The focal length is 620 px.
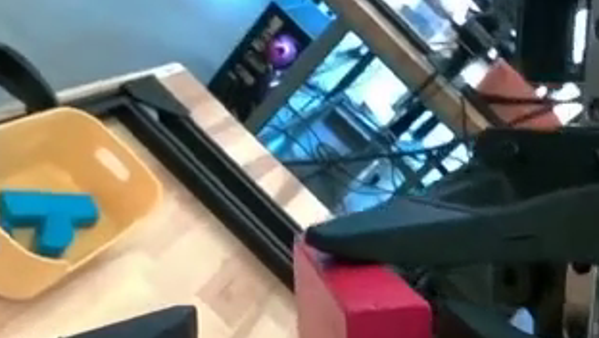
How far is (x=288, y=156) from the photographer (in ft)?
8.648

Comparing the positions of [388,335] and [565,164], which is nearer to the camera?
[388,335]

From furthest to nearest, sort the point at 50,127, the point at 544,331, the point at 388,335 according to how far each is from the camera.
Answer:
the point at 50,127 → the point at 544,331 → the point at 388,335

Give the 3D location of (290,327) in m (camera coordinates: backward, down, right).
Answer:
(-0.571, 0.148, -0.009)

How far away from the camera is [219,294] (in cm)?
53.3

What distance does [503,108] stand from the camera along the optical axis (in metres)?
1.851

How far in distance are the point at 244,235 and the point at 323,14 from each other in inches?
94.13

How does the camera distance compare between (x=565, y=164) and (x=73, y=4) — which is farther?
(x=73, y=4)

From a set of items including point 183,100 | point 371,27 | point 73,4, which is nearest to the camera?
point 183,100

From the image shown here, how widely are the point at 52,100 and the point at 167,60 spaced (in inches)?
87.05

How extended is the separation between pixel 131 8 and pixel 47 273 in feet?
8.479

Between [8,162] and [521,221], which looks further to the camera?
[8,162]

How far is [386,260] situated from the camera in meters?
0.135

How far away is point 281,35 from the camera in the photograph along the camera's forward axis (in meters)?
2.599

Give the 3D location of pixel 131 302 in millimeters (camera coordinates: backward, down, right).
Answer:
(-458, 101, -128)

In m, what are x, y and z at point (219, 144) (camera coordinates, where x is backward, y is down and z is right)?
(-0.709, -0.026, -0.092)

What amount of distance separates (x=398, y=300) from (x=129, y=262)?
1.338 feet

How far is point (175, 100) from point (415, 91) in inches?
48.01

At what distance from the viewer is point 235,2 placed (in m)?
3.692

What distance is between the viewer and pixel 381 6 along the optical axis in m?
1.939

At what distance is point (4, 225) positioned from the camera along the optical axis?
411 millimetres

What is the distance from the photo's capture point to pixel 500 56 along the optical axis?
1908mm

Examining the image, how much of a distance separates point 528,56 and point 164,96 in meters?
0.526
